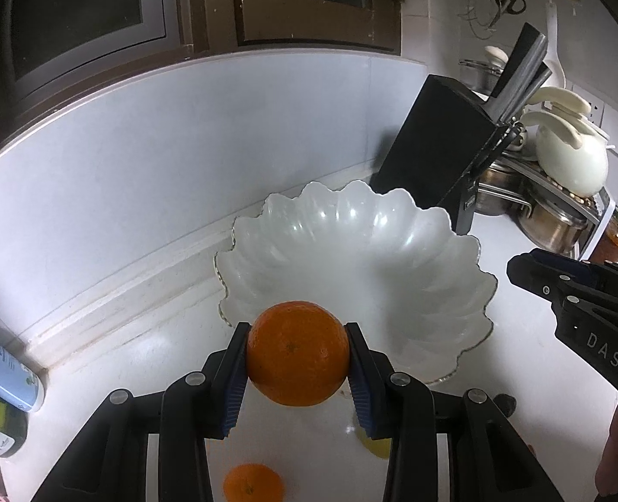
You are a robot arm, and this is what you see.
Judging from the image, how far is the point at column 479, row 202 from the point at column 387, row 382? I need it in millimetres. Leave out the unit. 473
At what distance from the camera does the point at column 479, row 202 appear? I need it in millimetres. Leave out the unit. 417
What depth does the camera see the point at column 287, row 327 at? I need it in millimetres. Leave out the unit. 95
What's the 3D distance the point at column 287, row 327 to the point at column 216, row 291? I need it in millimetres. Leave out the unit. 239
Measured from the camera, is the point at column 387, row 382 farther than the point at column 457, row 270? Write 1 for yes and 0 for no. 0
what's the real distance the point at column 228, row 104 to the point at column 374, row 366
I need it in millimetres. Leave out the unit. 269
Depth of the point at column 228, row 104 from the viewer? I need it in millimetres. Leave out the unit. 238
